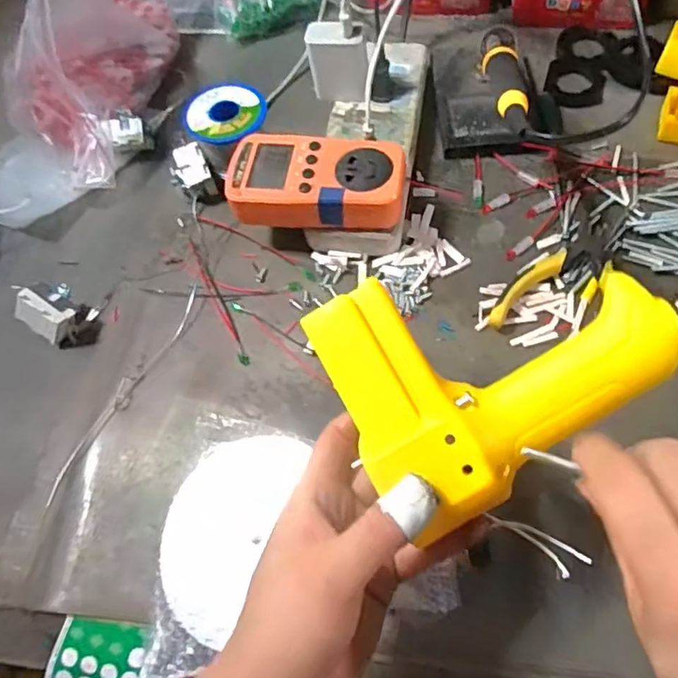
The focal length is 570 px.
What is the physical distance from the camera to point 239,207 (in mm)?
417

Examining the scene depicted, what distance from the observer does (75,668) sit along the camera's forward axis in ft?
1.174

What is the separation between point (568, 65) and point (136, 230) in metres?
0.427

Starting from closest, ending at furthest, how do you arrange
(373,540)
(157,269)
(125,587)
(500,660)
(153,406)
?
(373,540)
(500,660)
(125,587)
(153,406)
(157,269)

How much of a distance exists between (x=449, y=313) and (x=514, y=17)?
35.7 cm

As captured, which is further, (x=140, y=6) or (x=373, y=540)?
(x=140, y=6)

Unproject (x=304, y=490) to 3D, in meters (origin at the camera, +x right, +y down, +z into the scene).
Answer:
(-0.014, 0.067, 0.261)

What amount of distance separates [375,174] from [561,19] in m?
0.313

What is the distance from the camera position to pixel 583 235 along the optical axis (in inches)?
16.77

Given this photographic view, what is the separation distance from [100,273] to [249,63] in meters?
0.290

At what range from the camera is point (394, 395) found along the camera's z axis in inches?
9.99

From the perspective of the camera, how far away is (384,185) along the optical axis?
0.402 m

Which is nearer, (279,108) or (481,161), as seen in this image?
(481,161)

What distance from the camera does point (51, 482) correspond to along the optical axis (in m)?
0.396

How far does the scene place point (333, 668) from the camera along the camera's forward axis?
234 millimetres

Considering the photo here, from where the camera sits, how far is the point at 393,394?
25.4 centimetres

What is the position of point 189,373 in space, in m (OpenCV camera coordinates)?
(-0.105, 0.024, 0.427)

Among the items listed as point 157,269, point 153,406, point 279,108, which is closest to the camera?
point 153,406

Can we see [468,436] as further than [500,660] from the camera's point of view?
No

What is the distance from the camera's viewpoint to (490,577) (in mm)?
331

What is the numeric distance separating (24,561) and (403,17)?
532 millimetres

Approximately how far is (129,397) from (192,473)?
0.083 metres

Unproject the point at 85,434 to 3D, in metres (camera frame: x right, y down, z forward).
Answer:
(-0.169, 0.063, 0.407)
